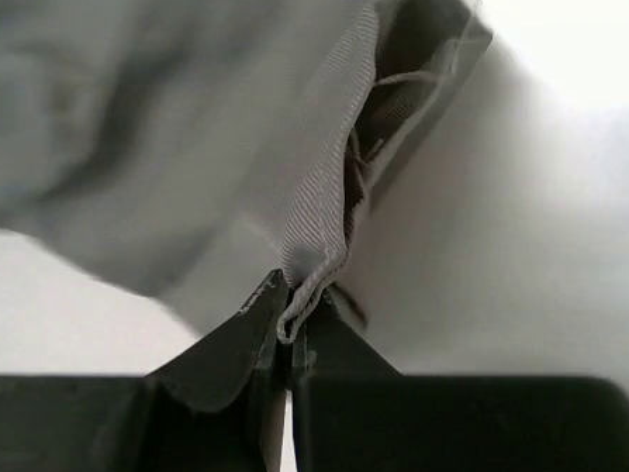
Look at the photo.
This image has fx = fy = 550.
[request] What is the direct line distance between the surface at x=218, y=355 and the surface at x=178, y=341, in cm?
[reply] 24.3
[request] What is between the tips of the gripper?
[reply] The edge of a grey cloth
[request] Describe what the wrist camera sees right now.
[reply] A dark two-fingered gripper is pinching the edge of a piece of grey fabric. The fabric hangs in folds with a few loose threads showing near the edge. The background is a plain, pale surface that is brightest at the upper right.
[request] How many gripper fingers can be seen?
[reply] Two gripper fingers can be seen.
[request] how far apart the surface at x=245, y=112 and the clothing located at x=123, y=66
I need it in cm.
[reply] 6.7
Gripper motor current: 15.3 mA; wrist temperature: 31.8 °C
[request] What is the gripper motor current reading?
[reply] The gripper motor current is 15.3 mA.
